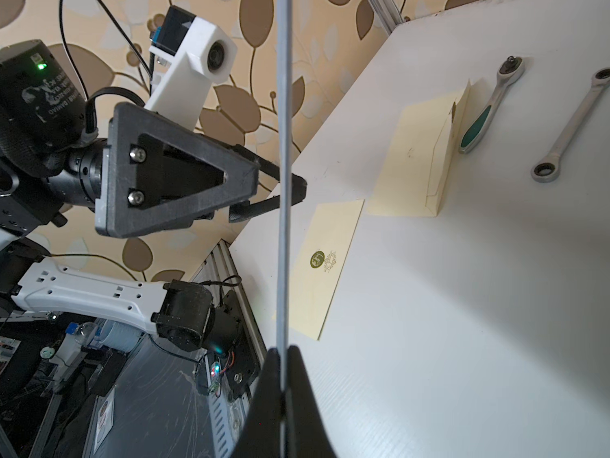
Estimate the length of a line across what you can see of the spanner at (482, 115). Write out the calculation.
Real span ≈ 14.8 cm
Endpoints: (460, 152), (519, 57)
Span in the image = √((519 - 460)² + (152 - 57)²) = 112 px
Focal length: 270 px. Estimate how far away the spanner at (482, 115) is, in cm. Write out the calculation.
Distance = focal length × real span / span in the image = 270 × 14.8 / 112 = 35.7 cm
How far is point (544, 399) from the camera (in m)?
0.209
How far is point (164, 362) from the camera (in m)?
0.650
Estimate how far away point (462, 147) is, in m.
0.362
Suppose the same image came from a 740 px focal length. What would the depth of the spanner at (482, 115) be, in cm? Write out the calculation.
Distance = focal length × real span / span in the image = 740 × 14.8 / 112 = 97.8 cm
